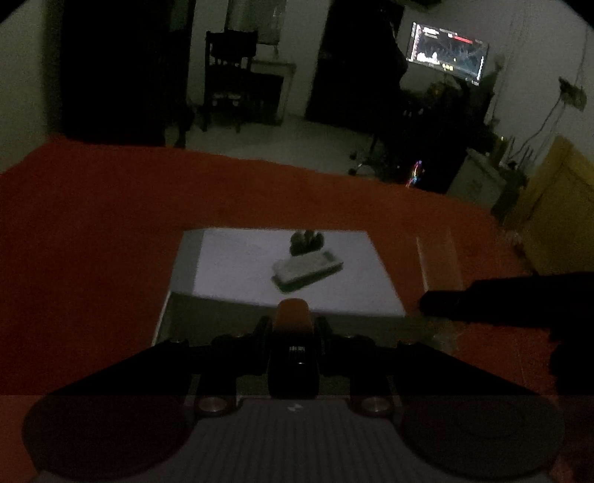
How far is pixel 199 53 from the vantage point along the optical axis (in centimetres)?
208.1

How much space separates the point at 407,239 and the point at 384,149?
2.022m

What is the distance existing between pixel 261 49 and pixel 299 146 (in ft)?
5.170

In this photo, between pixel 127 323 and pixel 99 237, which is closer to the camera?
pixel 127 323

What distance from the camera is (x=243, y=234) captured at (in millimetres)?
542

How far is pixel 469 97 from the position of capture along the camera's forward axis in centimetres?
135.2

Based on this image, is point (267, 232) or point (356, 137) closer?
point (267, 232)

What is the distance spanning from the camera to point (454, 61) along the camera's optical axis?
127.6cm

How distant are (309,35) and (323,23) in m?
0.227

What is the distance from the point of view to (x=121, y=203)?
1.812 ft

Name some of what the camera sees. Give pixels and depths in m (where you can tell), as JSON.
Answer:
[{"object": "small dark figurine", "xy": [307, 240], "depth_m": 0.526}, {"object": "orange tablecloth", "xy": [93, 223], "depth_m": 0.491}, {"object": "lit screen", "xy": [446, 60], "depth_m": 1.313}, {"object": "white remote control", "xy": [306, 268], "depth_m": 0.476}, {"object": "orange tube-like bottle", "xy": [292, 318]}, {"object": "white mat", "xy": [238, 268], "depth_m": 0.478}]

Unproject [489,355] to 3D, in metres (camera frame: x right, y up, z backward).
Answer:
(0.390, -0.189, -0.431)

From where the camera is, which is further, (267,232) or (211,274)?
(267,232)

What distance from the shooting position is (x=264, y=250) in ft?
1.709

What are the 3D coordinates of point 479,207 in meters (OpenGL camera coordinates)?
(0.749, 0.212, -0.928)

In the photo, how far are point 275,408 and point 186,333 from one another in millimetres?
275

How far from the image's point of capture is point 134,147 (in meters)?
0.767

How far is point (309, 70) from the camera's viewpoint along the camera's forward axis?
2.669 m
